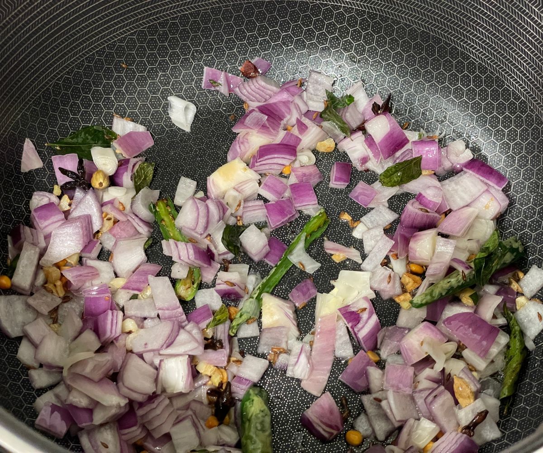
which is deeper the chopped onion @ (323, 418) or the white onion piece @ (125, 126) Answer: The white onion piece
Distance of the sliced onion @ (30, 157) from the lens? Answer: About 33.6 cm
The curry leaf @ (84, 141) is how far from the camera? Answer: About 34.3 cm
How far does the camera sit from the surface at (515, 337)? Answer: About 30.7 cm
Find the distance between the curry leaf @ (84, 141) and the white onion piece @ (125, 126). Answer: About 2.1 cm
Find the depth of the surface at (500, 114). Answer: About 34.2 cm
Range to the surface at (31, 312)? Answer: About 31.1 cm
